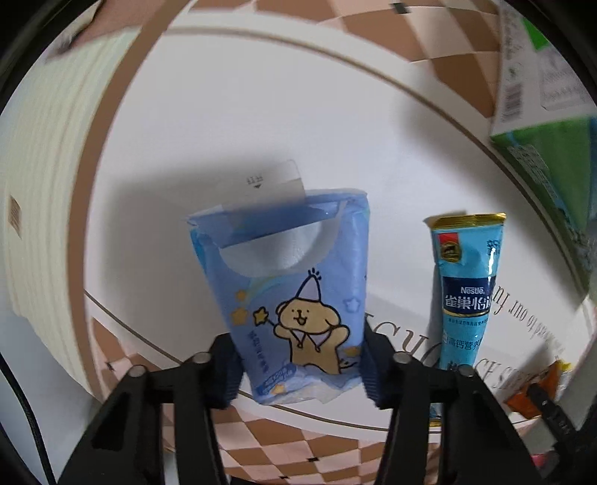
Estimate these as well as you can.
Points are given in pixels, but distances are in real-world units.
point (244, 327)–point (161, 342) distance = 4.3 inches
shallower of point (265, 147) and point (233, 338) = point (233, 338)
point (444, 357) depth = 4.7 inches
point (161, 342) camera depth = 5.5 inches
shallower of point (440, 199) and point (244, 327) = point (244, 327)
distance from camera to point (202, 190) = 4.4 inches
